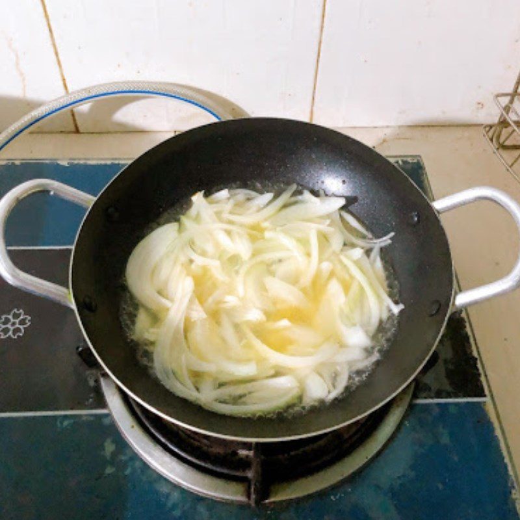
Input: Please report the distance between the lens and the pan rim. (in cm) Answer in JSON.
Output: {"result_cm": 62.5}
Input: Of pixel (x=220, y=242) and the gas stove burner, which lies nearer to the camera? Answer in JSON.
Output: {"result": "gas stove burner"}
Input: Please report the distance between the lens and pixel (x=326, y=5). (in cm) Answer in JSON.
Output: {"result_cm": 82.0}
